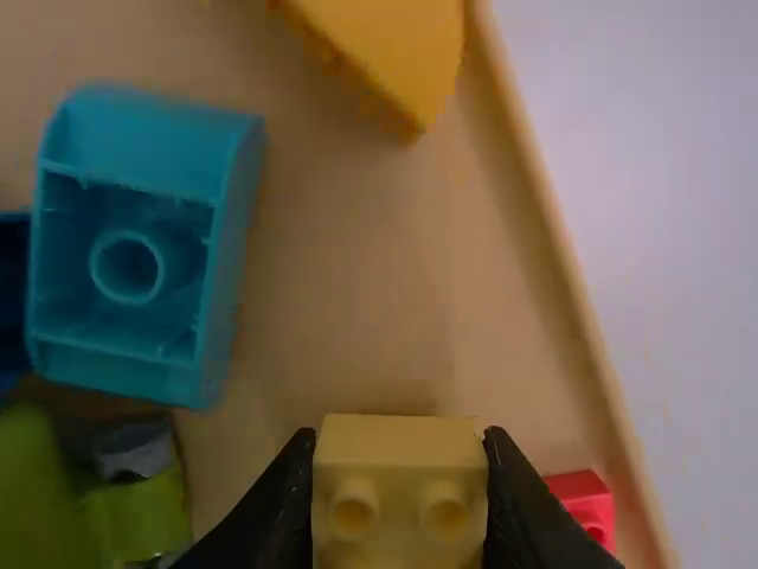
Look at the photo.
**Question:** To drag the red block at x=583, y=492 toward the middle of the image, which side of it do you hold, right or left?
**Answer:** left

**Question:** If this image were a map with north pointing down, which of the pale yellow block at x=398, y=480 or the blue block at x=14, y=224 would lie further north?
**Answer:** the pale yellow block

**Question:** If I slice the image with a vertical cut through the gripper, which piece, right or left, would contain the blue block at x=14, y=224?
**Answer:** left

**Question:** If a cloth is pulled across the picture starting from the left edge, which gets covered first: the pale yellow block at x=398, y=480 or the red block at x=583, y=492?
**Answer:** the pale yellow block

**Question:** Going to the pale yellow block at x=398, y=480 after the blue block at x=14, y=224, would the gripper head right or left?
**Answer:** right

